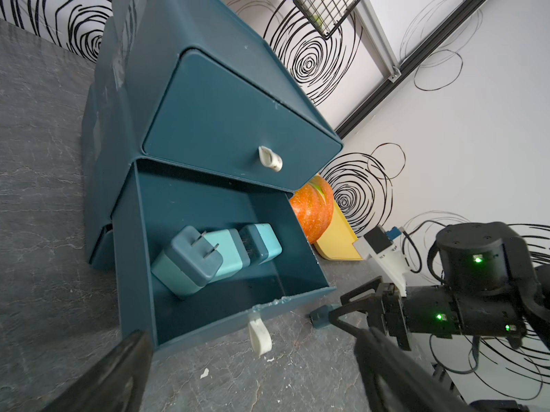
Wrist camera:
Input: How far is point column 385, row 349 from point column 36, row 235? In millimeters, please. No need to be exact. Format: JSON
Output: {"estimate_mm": 292}
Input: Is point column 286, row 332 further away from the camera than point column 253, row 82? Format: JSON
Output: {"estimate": true}
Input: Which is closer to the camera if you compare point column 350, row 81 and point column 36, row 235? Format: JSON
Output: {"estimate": "point column 36, row 235"}
